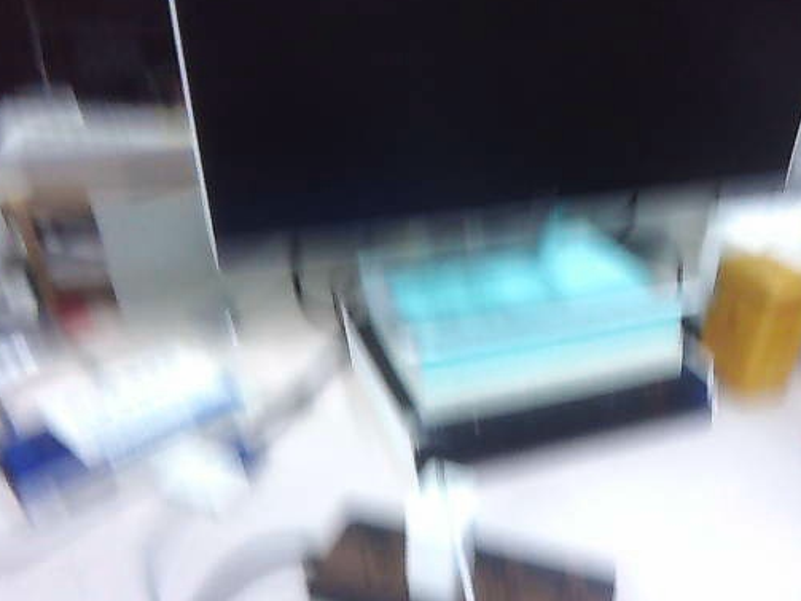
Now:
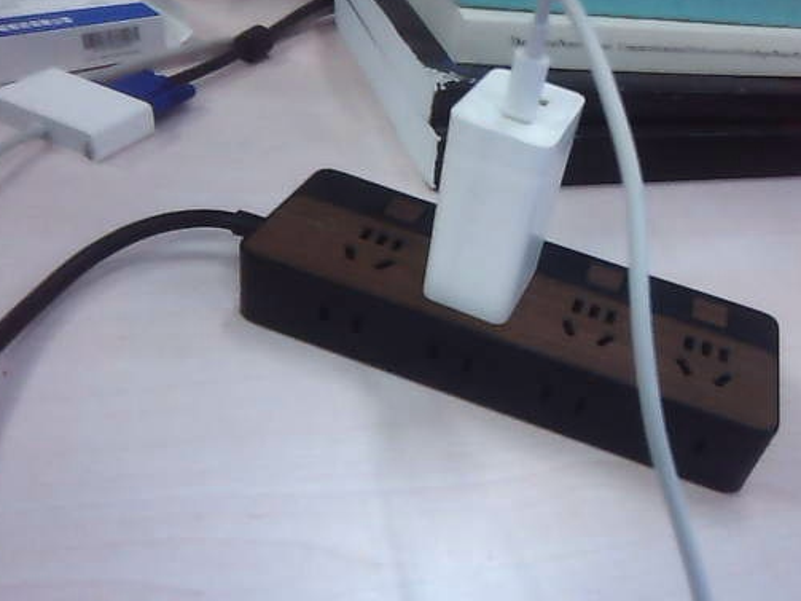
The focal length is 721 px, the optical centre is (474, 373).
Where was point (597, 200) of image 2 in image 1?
[531, 484]
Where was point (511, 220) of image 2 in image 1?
[447, 571]
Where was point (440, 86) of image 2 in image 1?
[416, 444]
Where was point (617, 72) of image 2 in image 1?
[529, 404]
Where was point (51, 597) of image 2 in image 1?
out of view
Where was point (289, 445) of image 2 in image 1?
out of view
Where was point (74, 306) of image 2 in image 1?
out of view
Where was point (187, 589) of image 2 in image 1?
out of view
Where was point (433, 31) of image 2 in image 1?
[412, 397]
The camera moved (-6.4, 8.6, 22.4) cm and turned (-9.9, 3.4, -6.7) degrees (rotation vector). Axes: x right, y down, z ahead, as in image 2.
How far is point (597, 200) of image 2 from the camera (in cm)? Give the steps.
Match in image 1: (531, 484)
Lens distortion: small
With the camera's turn undone = (531, 484) rotated by (9.9, -3.4, 6.7) degrees = (482, 362)
Disparity in y = 362 - 200 = 162 px
Pixels from centre = 362 - 373 = -11 px
Depth = (focal length * move down - pixels from centre * move ahead) / disparity = (721 * 8.6 - (-11) * 22.4) / 162 = (6200.6 - (-246.4)) / 162 = 6447 / 162 = 39.8 cm
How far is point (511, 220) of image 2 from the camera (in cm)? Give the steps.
Match in image 1: (447, 571)
Lens distortion: small
With the camera's turn undone = (447, 571) rotated by (9.9, -3.4, 6.7) degrees = (390, 436)
Disparity in y = 436 - 220 = 216 px
Pixels from centre = 436 - 373 = 63 px
Depth = (focal length * move down - pixels from centre * move ahead) / disparity = (721 * 8.6 - 63 * 22.4) / 216 = (6200.6 - 1411.2) / 216 = 4789.4 / 216 = 22.2 cm
